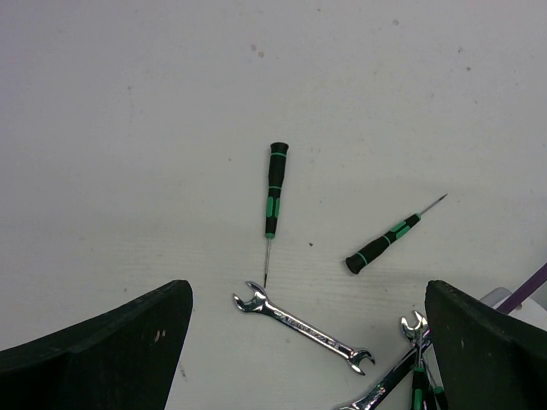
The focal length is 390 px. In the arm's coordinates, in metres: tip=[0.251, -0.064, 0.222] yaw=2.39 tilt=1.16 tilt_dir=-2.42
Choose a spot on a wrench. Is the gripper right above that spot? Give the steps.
Wrench: at (258, 304)
Spot straight below the gripper: (264, 325)
Error right in the picture ≈ -0.006 m
Error up in the picture ≈ 0.019 m
Picture right, in the arm's axes = (cos(yaw), sin(yaw)) = (cos(2.39), sin(2.39)) = (-0.731, 0.683)
Picture up, in the arm's axes = (-sin(yaw), cos(yaw)) = (-0.683, -0.731)
Move = error right × picture right + error up × picture up = -0.006 × (-0.731, 0.683) + 0.019 × (-0.683, -0.731) = (-0.009, -0.018) m
New position = tip + move = (0.251, -0.064) + (-0.009, -0.018) = (0.242, -0.082) m
Length of the move = √((-0.009)² + (-0.018)²) = 0.02012 m
Lined up (within 0.02 m)? 0.02012 ≥ 0.02, so no
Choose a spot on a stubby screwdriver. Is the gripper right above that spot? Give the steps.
Stubby screwdriver: at (365, 255)
Spot straight below the gripper: (264, 325)
Error right in the picture ≈ 0.096 m
Error up in the picture ≈ 0.068 m
Picture right, in the arm's axes = (cos(yaw), sin(yaw)) = (cos(2.39), sin(2.39)) = (-0.731, 0.683)
Picture up, in the arm's axes = (-sin(yaw), cos(yaw)) = (-0.683, -0.731)
Move = error right × picture right + error up × picture up = 0.096 × (-0.731, 0.683) + 0.068 × (-0.683, -0.731) = (-0.117, 0.016) m
New position = tip + move = (0.251, -0.064) + (-0.117, 0.016) = (0.134, -0.048) m
Length of the move = √((-0.117)² + 0.016²) = 0.118 m
Lined up (within 0.02 m)? 0.118 ≥ 0.02, so no
